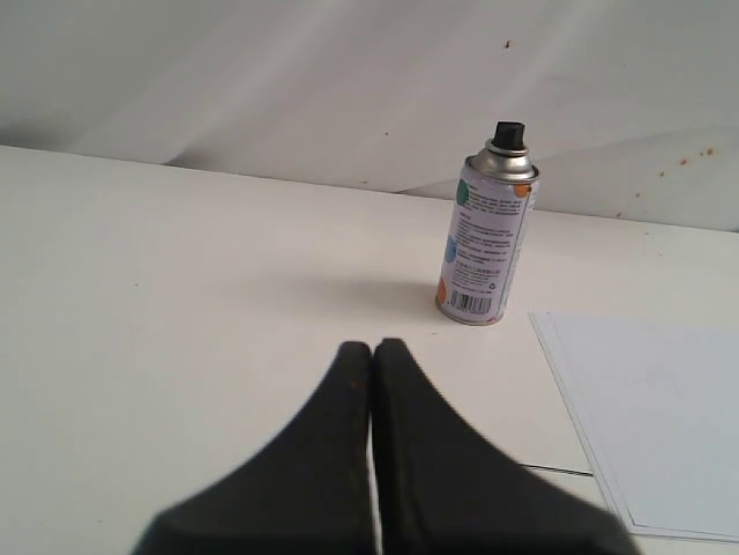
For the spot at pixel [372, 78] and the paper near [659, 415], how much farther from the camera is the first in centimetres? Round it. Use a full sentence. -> Along the optical axis, the spot at pixel [372, 78] is offset behind the paper near [659, 415] by 24 centimeters.
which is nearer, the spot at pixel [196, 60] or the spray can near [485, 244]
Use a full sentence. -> Of the spot at pixel [196, 60] and the spray can near [485, 244], the lower depth value goes to the spray can near [485, 244].
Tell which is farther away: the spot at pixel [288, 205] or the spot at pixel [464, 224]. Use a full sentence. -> Ranking the spot at pixel [288, 205] and the spot at pixel [464, 224] by depth, the farther comes out as the spot at pixel [288, 205].
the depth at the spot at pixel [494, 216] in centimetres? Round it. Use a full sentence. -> The z-distance from the camera to the spot at pixel [494, 216] is 44 centimeters.
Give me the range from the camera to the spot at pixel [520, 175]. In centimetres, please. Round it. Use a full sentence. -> The depth at the spot at pixel [520, 175] is 43 centimeters.
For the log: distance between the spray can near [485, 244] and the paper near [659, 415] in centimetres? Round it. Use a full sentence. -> The straight-line distance between the spray can near [485, 244] and the paper near [659, 415] is 17 centimeters.
